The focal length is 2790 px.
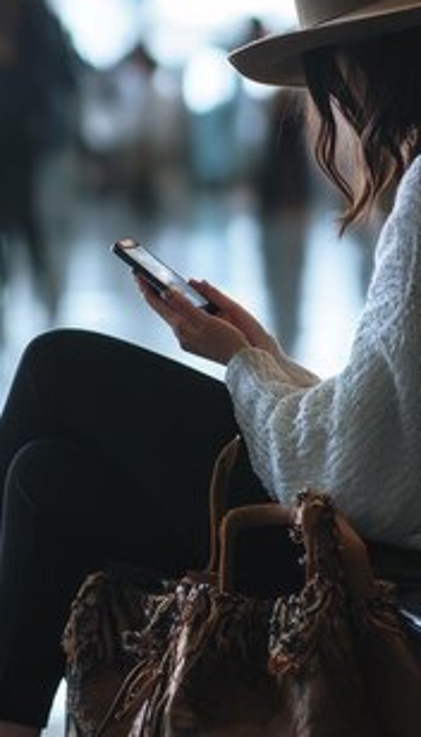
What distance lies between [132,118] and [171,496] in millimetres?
27608

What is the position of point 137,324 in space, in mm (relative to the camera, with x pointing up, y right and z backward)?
(183, -302, -11552)

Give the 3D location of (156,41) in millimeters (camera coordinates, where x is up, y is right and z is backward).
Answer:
(4403, -726, -37443)

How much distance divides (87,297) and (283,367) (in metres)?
10.3

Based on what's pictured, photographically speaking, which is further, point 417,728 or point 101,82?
point 101,82

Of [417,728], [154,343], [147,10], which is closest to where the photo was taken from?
[417,728]

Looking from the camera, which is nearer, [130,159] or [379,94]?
[379,94]

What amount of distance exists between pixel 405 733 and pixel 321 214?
2454 centimetres

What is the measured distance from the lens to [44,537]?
10.7 feet

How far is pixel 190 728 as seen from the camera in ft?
9.55

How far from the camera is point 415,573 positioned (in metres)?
3.04

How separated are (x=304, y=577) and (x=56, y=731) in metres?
1.21

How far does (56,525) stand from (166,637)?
0.24 m

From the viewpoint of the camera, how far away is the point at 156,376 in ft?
10.8

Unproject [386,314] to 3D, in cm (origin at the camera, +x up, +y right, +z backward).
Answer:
(6, 19, -300)

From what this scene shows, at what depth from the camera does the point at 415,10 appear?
3076mm

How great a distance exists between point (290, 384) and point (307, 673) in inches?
16.5

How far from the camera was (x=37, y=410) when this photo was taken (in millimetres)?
3344

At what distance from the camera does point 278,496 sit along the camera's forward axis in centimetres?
312

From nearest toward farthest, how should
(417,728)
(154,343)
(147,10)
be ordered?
(417,728) → (154,343) → (147,10)

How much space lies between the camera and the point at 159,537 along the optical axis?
10.8ft

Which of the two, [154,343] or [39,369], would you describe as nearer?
[39,369]

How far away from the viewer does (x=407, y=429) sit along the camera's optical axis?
9.90ft
